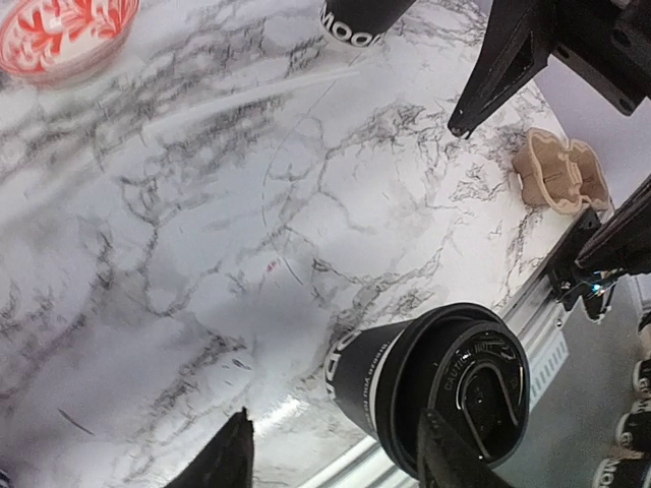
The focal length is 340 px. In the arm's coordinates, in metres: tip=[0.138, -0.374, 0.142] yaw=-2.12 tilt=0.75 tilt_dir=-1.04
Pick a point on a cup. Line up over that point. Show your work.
Cup: pixel (455, 361)
Going straight down, the gripper lands at: (254, 372)
Error right in the image: about 0.057 m
Error up in the image: about 0.015 m
Image right, in the arm's axes = (cos(yaw), sin(yaw)) = (cos(-2.12), sin(-2.12)) = (-0.522, -0.853)
Image up, in the arm's axes = (-sin(yaw), cos(yaw)) = (0.853, -0.522)
Move = error right * image right + error up * image up = 0.057 * (-0.522, -0.853) + 0.015 * (0.853, -0.522) = (-0.017, -0.056) m
Target = tip + move = (0.138, -0.374) + (-0.017, -0.056) = (0.121, -0.430) m
Length of the move = sqrt((-0.017)^2 + (-0.056)^2) = 0.059 m
Lined up before moving (within 0.02 m)? 0.059 >= 0.02, so no
